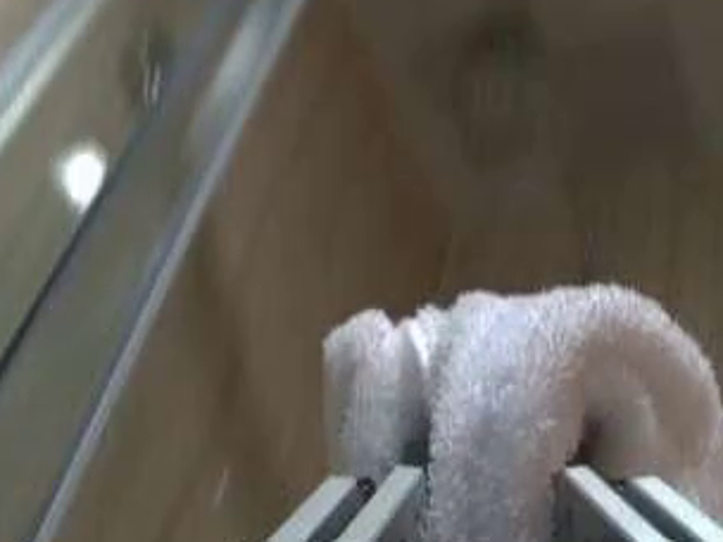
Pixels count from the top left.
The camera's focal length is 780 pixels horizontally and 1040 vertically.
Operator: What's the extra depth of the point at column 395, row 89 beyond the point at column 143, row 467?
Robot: approx. 0.51m
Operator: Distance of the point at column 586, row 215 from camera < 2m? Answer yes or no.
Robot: yes
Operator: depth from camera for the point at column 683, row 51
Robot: approx. 1.30m
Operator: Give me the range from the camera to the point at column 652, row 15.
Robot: approx. 1.28m
